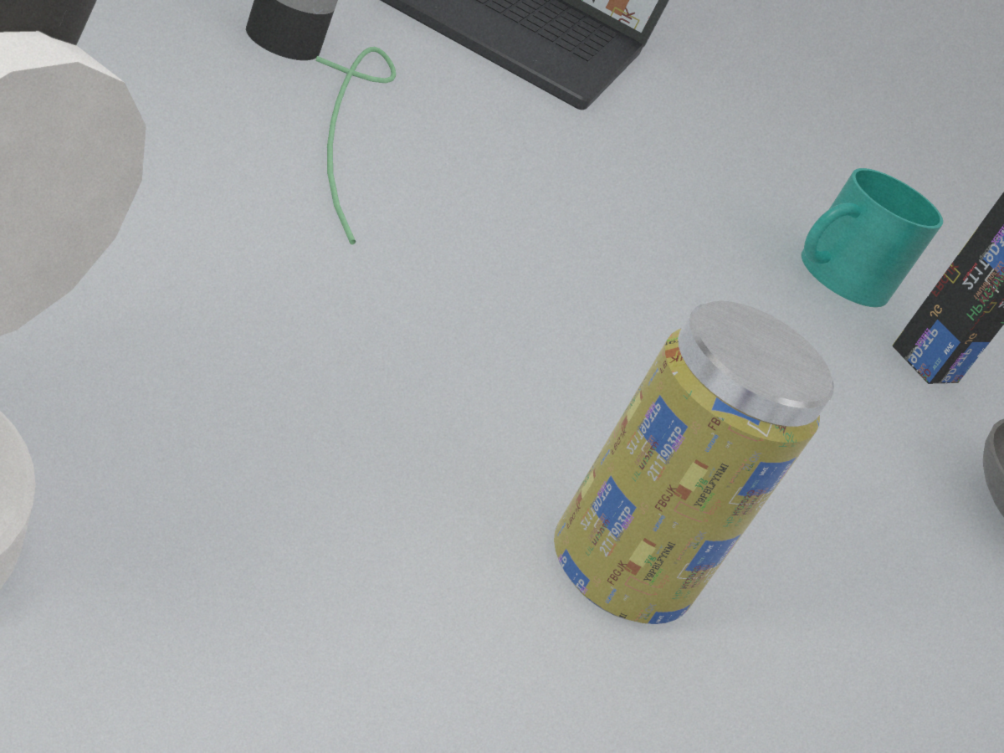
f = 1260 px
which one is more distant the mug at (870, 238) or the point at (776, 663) the mug at (870, 238)
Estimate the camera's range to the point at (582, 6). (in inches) 50.9 inches
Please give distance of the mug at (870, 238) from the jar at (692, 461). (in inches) 19.8 inches
